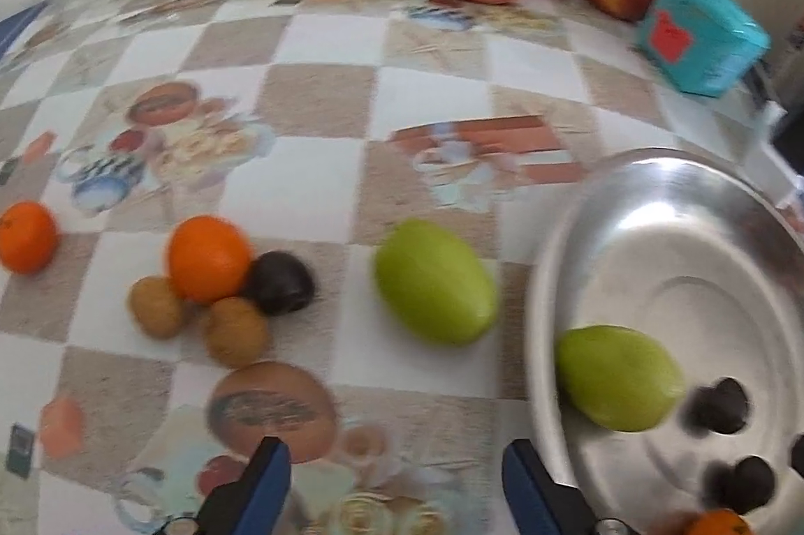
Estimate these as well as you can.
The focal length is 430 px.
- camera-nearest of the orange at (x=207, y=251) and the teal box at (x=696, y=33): the orange
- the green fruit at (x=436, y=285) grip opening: 47 mm
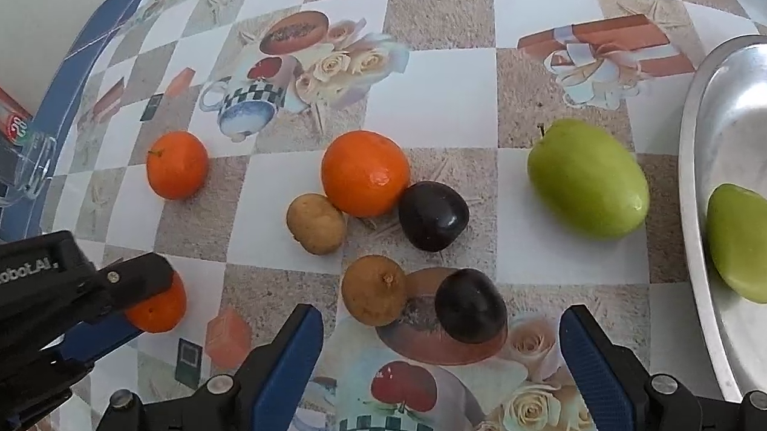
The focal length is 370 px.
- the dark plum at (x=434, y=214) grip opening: 26 mm
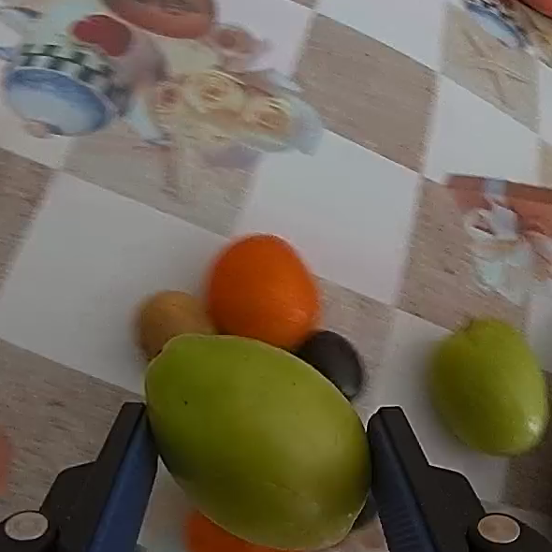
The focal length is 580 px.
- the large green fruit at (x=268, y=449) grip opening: 50 mm
